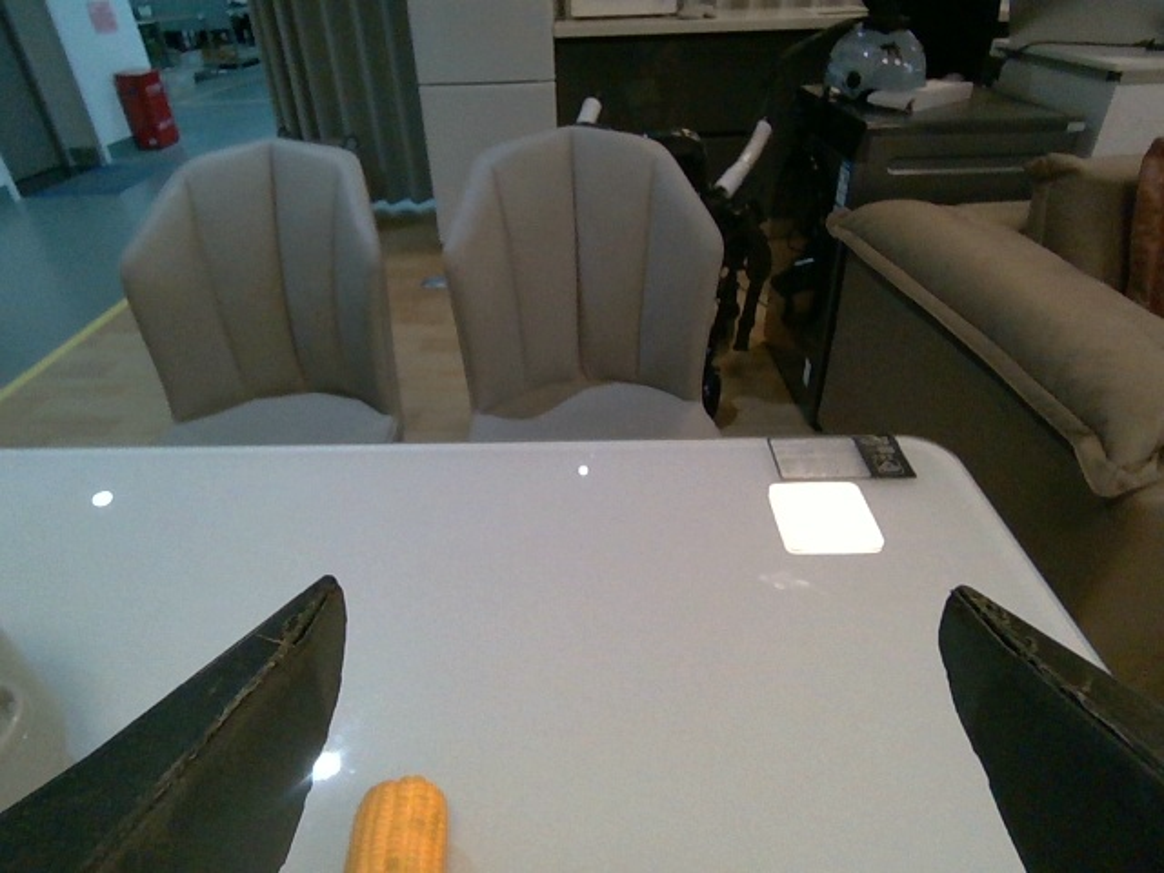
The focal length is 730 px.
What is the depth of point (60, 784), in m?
0.06
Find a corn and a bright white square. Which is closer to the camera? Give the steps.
Corn: at (402, 817), depth ≈ 37.7 cm
Bright white square: at (822, 517), depth ≈ 68.4 cm
Depths: 37.7 < 68.4
Closer: corn
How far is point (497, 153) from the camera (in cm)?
108.0
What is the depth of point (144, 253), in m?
1.10
